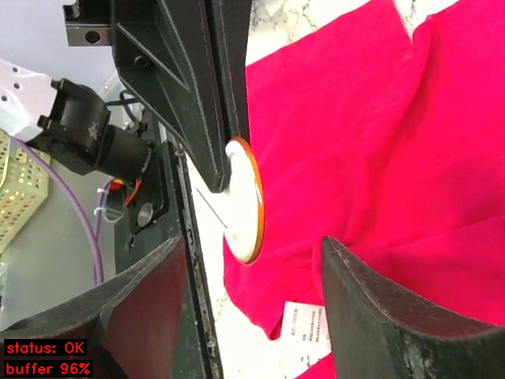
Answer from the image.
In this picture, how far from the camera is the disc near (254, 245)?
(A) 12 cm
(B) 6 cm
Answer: A
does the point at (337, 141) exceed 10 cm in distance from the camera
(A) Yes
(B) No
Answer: A
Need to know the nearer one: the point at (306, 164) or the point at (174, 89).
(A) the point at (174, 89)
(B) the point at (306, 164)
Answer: A
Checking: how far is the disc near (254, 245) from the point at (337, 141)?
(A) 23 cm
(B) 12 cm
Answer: A
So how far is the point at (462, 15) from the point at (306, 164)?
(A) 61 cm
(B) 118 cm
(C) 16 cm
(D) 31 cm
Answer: C
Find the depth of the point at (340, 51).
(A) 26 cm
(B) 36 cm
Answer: B
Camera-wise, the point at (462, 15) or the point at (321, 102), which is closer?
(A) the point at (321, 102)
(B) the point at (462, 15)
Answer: B
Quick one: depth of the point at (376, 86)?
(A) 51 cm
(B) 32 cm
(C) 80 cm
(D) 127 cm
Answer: B
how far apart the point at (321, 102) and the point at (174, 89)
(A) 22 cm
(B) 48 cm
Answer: A
